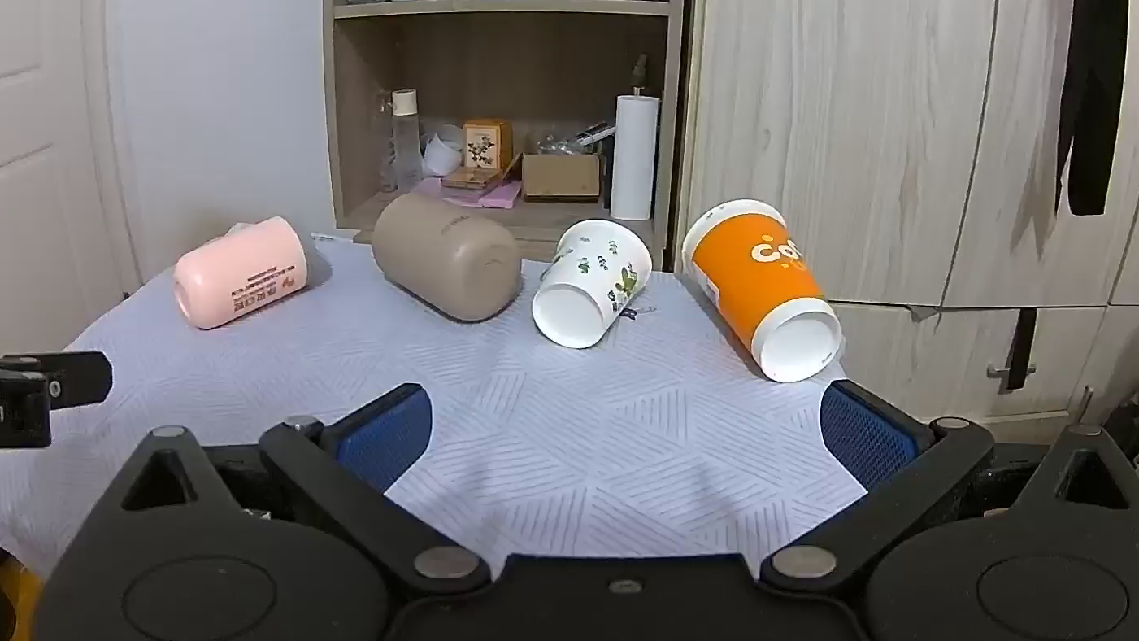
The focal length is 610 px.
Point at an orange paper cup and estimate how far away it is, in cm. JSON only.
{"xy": [736, 250], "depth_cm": 42.9}
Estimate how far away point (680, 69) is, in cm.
74.8
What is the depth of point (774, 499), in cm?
28.6
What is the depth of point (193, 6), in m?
1.02
